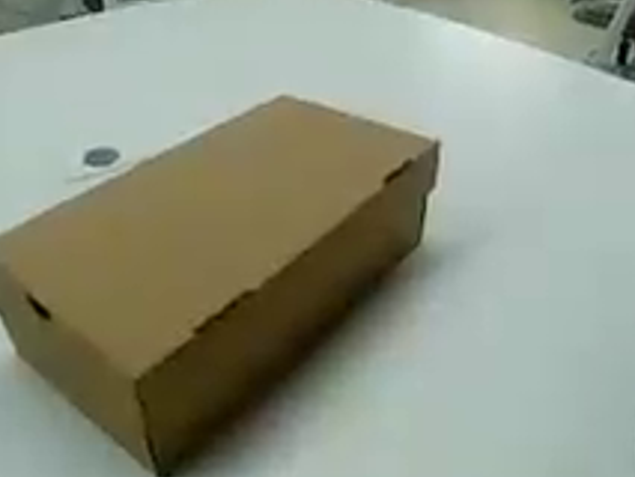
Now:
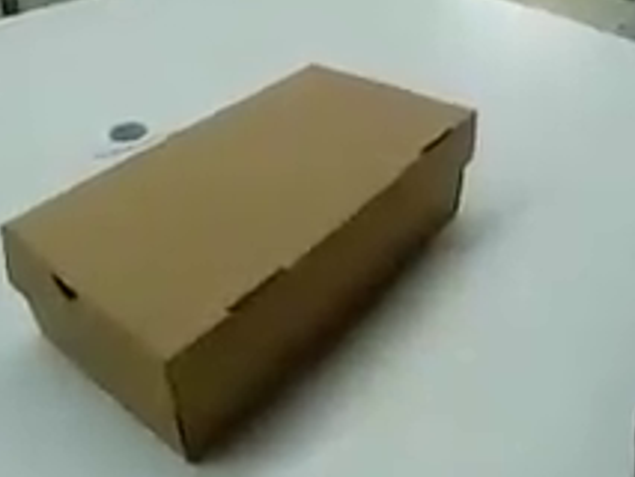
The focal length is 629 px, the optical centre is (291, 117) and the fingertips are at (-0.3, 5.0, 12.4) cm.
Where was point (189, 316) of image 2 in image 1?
[157, 337]
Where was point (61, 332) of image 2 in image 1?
[34, 350]
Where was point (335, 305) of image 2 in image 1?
[298, 328]
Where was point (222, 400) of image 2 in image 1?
[189, 418]
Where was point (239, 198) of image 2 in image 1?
[208, 224]
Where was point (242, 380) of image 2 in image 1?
[209, 399]
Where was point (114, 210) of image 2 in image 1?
[87, 233]
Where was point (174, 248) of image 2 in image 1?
[144, 272]
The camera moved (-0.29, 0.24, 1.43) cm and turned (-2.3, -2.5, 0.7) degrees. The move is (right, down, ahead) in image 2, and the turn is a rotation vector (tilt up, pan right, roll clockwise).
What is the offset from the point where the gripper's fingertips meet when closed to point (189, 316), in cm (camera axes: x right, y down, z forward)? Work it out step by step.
Same point in image 1: (157, 337)
Lens distortion: too large to triangulate
Depth by eye ≈ 27.8 cm
Right of the camera ≈ -4.7 cm
Down from the camera ≈ 9.2 cm
From the fingertips = (right, down, depth) - fingertips = (-4.7, 9.2, 27.8) - (-0.3, 5.0, 12.4) = (-4.4, 4.2, 15.4) cm
Between the fingers? no
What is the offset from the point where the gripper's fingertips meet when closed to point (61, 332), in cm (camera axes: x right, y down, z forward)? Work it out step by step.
Same point in image 1: (34, 350)
Lens distortion: too large to triangulate
Depth by eye ≈ 34.0 cm
Right of the camera ≈ -13.7 cm
Down from the camera ≈ 12.7 cm
From the fingertips = (right, down, depth) - fingertips = (-13.7, 12.7, 34.0) - (-0.3, 5.0, 12.4) = (-13.4, 7.7, 21.6) cm
Between the fingers? no
